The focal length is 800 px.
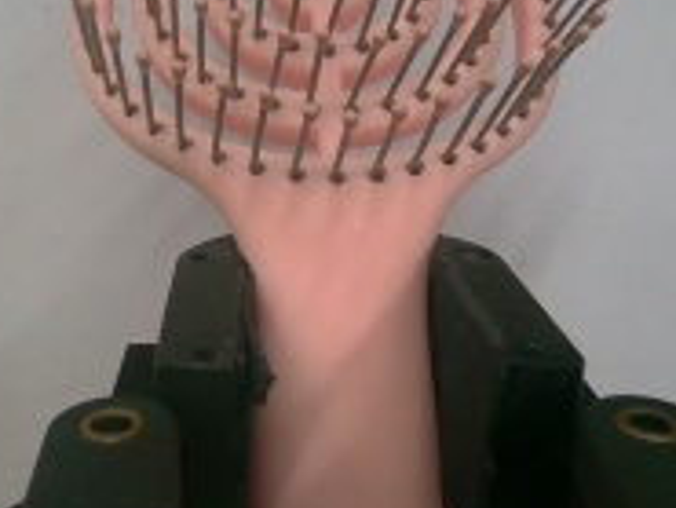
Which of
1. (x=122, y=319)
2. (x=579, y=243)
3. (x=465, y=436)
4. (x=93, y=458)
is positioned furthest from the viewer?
(x=579, y=243)

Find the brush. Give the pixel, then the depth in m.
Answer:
(338, 89), 0.097 m

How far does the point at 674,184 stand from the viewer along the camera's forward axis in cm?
18.2

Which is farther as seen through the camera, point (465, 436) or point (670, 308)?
point (670, 308)

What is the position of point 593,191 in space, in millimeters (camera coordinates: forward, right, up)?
(179, 55, 13)

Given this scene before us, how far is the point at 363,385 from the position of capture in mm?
93

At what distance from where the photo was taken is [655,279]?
16.9 centimetres

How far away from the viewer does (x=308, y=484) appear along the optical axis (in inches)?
3.51

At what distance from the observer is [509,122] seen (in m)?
0.100

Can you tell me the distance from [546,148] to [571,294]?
0.120ft

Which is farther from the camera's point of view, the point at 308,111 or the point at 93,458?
the point at 308,111

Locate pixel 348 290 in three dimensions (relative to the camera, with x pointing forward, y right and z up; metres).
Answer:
(0.095, 0.001, -0.004)

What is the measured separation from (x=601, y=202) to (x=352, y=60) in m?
0.098

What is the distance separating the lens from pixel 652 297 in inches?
6.59

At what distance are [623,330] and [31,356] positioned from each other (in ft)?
0.380

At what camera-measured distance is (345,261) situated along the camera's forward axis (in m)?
0.096

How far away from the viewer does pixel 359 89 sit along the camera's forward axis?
0.095 metres

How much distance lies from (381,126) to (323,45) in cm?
1.2
